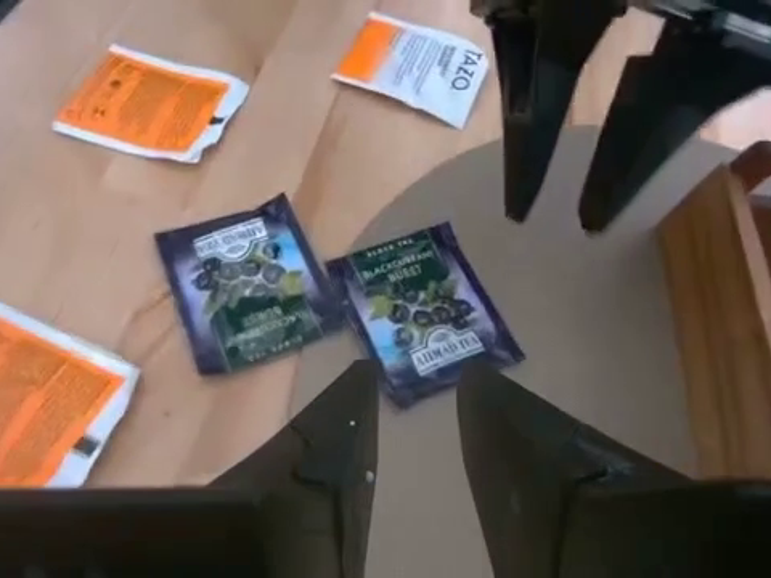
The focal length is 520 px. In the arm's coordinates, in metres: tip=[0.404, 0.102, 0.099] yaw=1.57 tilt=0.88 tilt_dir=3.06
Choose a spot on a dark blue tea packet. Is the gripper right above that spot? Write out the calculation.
Dark blue tea packet: pixel (423, 315)
Going straight down, the gripper lands at: (373, 474)
Offset right in the image: about 0.022 m
Offset up in the image: about 0.068 m
Image right, in the arm's axes = (cos(yaw), sin(yaw)) = (cos(1.57), sin(1.57)) = (0.001, 1.000)
Image up, in the arm's axes = (-sin(yaw), cos(yaw)) = (-1.000, 0.001)
Move = offset right * image right + offset up * image up = 0.022 * (0.001, 1.000) + 0.068 * (-1.000, 0.001) = (-0.068, 0.022) m
New position = tip + move = (0.404, 0.102) + (-0.068, 0.022) = (0.336, 0.124) m
Length of the move = sqrt((-0.068)^2 + 0.022^2) = 0.071 m
Lined up (within 0.02 m)? 0.071 >= 0.02, so no
